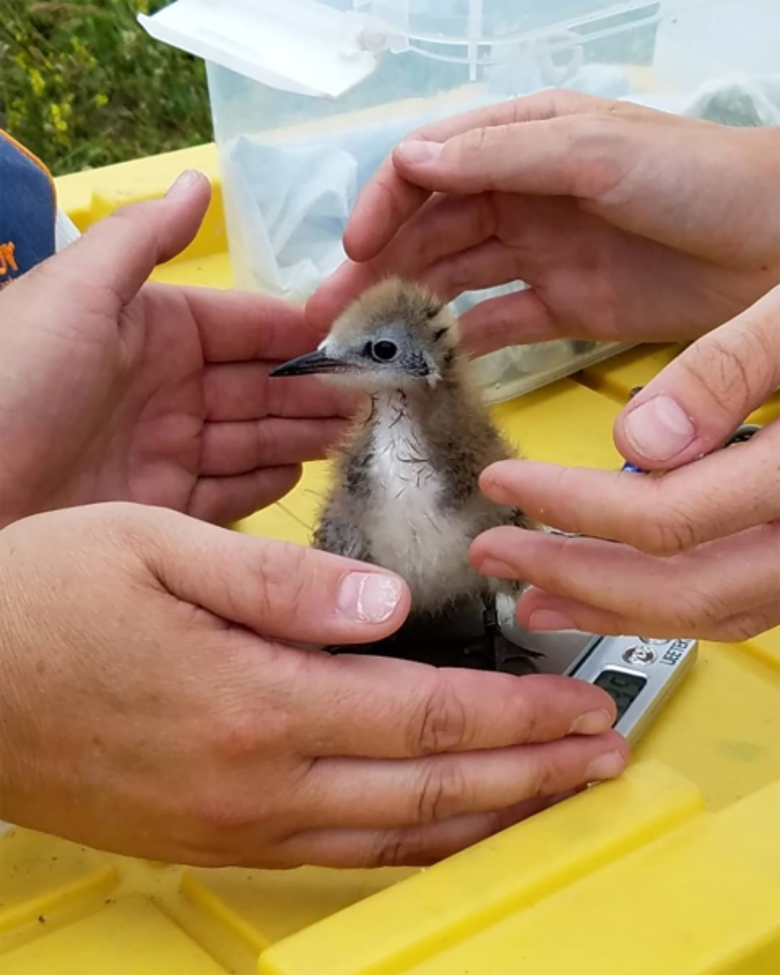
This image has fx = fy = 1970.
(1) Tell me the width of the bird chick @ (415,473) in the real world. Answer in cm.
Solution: 4.8 cm
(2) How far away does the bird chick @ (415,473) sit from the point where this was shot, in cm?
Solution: 49.8 cm
